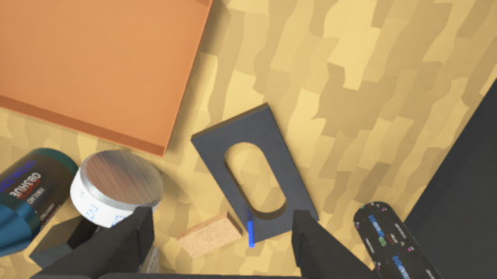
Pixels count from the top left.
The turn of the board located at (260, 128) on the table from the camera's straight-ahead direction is 21 degrees.
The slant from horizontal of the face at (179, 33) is 0 degrees.
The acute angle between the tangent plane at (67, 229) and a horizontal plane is 90 degrees.
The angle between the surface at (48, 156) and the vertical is 1 degree.
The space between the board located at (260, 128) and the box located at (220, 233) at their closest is 0.009 metres.
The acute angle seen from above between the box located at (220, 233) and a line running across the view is 30 degrees.
